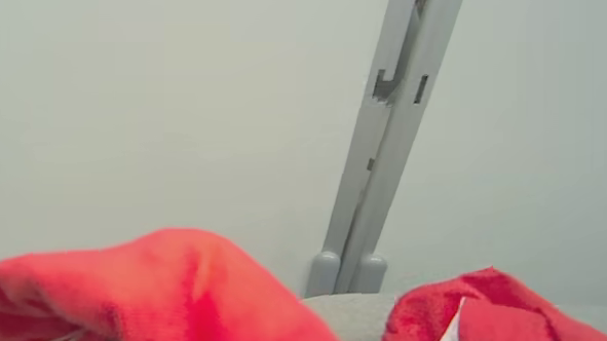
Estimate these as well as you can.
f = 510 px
[request] Pixel [387, 207] — depth?
[reply] That's 75.1 centimetres.
[request] How far from the camera would you say pixel [52, 57] is?
[reply] 56.9 centimetres from the camera.
[request] Determine the distance from pixel [224, 25] to pixel [387, 207].
[reply] I'd say 33.6 centimetres.
